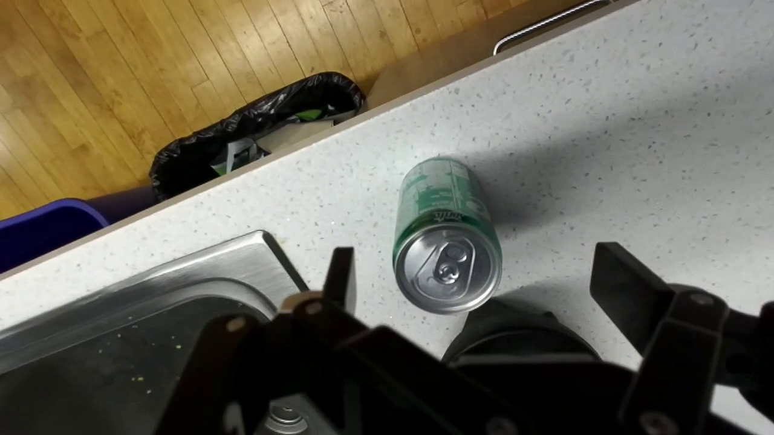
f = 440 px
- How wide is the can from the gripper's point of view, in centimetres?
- I'd estimate 5.1 cm.
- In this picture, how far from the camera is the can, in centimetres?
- About 22.2 cm from the camera.
